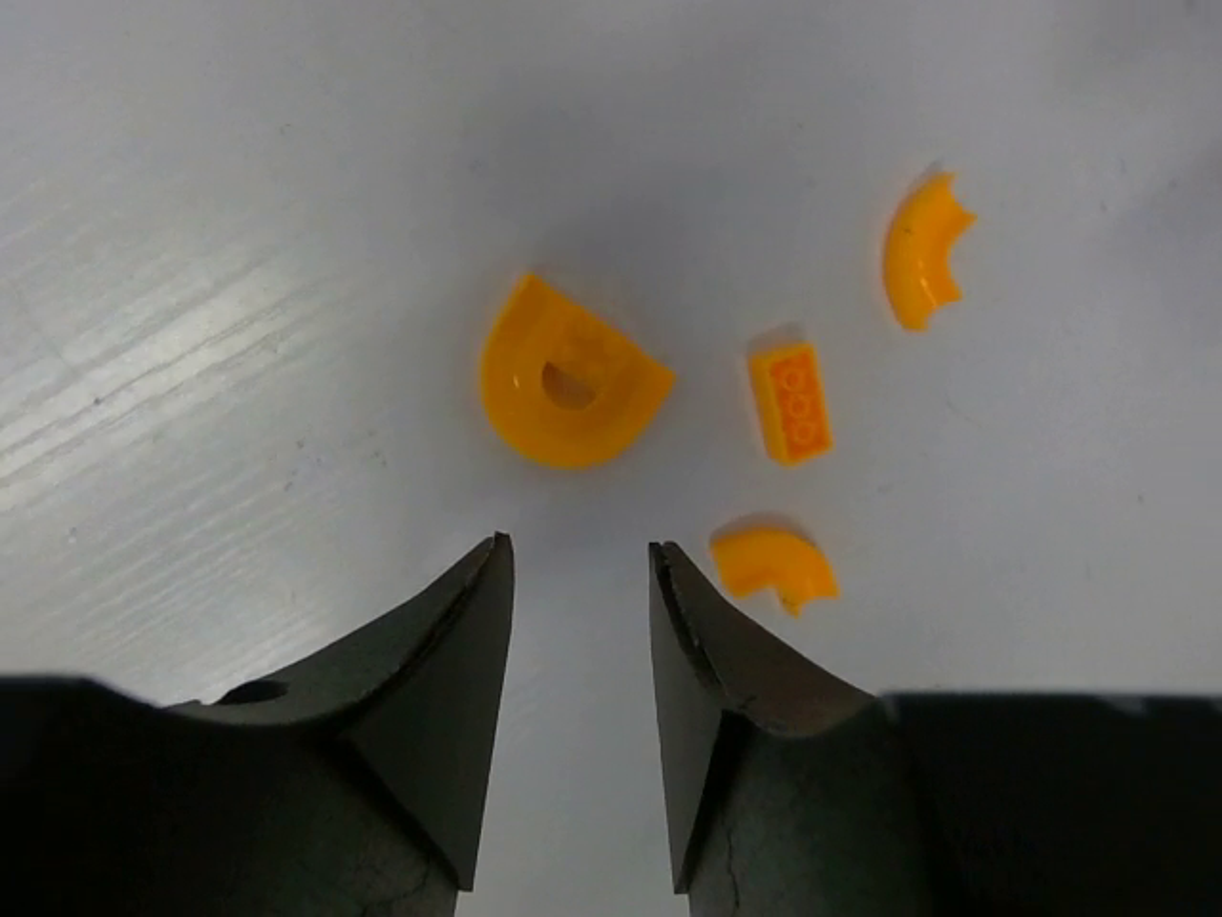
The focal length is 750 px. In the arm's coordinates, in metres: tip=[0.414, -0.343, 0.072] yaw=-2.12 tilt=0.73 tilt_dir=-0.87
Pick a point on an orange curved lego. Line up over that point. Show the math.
Orange curved lego: at (569, 390)
Spot straight below the gripper: (530, 487)
Error right in the image ≈ 0.010 m
Error up in the image ≈ 0.027 m
Image right, in the arm's axes = (cos(yaw), sin(yaw)) = (cos(-2.12), sin(-2.12)) = (-0.522, -0.853)
Image up, in the arm's axes = (-sin(yaw), cos(yaw)) = (0.853, -0.522)
Move = error right * image right + error up * image up = 0.010 * (-0.522, -0.853) + 0.027 * (0.853, -0.522) = (0.018, -0.023) m
Goal = tip + move = (0.414, -0.343) + (0.018, -0.023) = (0.432, -0.366) m
Length of the move = sqrt(0.018^2 + (-0.023)^2) = 0.029 m
Lined up before moving (within 0.02 m)? 0.029 >= 0.02, so no
